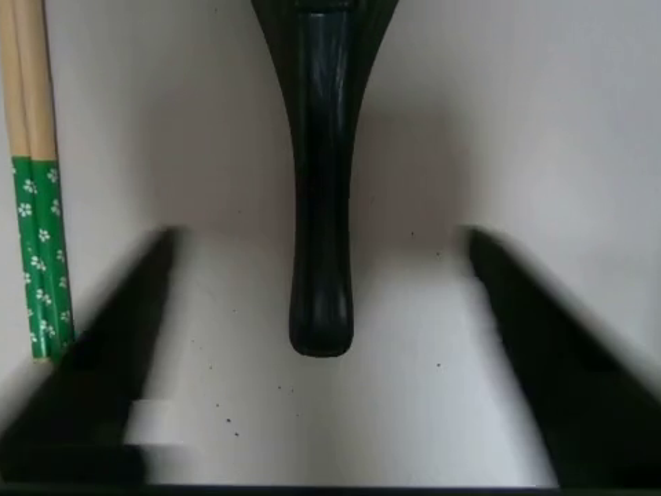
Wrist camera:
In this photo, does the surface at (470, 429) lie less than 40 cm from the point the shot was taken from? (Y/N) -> Y.
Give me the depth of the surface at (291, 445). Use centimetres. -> 17.5 cm.
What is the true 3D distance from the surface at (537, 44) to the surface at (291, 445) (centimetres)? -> 16.5 cm.
